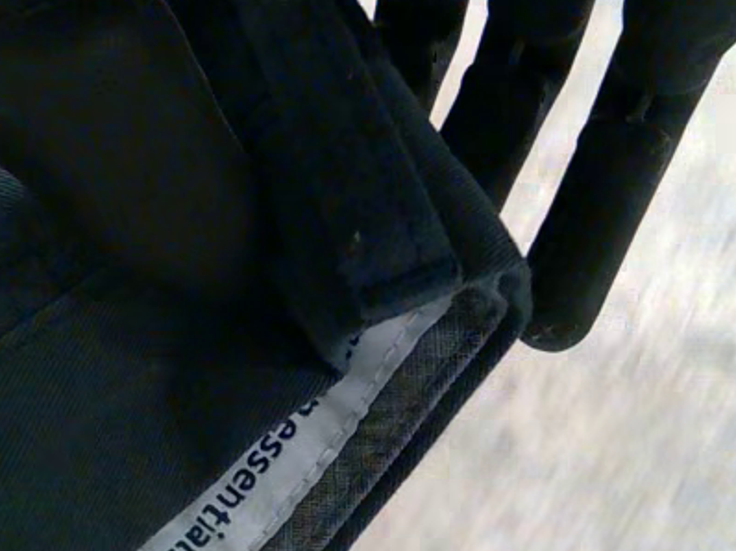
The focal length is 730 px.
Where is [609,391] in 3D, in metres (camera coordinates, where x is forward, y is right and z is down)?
(0.629, 0.205, 0.099)

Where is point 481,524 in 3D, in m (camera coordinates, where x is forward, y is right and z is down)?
(0.621, 0.098, 0.214)

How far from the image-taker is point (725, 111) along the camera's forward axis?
2.172 feet

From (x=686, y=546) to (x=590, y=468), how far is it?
0.309 feet

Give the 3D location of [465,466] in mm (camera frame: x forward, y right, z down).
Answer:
(635, 85, 168)

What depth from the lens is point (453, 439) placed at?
0.642 meters

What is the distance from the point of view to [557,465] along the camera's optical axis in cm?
62.2

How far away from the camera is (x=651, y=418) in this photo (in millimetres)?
617

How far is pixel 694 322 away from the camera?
0.629 metres

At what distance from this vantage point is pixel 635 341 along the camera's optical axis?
63.4cm

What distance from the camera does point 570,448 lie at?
0.623 metres

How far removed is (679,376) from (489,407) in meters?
0.160

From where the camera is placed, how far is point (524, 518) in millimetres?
616

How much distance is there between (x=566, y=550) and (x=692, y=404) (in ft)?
0.527

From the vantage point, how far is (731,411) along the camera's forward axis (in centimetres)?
60.8
